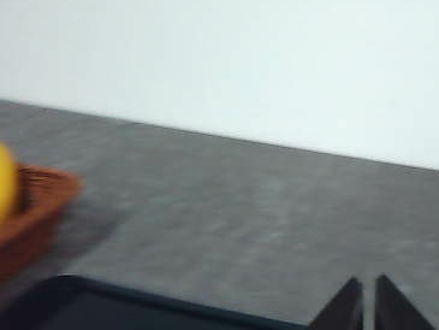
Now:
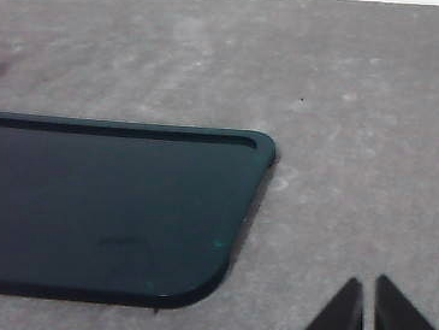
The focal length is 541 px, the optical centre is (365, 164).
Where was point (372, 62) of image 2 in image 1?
[429, 246]
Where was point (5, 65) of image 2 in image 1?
[112, 224]
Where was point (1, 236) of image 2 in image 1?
out of view
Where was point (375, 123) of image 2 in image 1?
hidden
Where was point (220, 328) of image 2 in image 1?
out of view
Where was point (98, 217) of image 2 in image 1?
out of view
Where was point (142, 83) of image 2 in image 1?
[225, 255]
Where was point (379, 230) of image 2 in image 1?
out of view
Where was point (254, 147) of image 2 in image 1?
out of view
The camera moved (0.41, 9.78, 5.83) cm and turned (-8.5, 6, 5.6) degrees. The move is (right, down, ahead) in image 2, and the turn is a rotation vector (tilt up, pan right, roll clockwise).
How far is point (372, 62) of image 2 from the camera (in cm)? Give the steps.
In image 1: (429, 246)
Lens distortion: small
With the camera's turn undone = (429, 246) rotated by (8.5, -6, -5.6) degrees = (375, 161)
Disparity in y = 161 - 62 = 99 px
Pixels from centre = 161 - 164 = -3 px
Depth = (focal length · move down - pixels from centre · move ahead) / disparity = (541 · 9.78 - (-3) · 5.83) / 99 = (5290.98 - (-17.49)) / 99 = 5308.47 / 99 = 53.6 cm
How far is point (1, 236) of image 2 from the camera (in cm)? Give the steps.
In image 1: out of view, so can't triangulate
Depth ≈ 30.0 cm
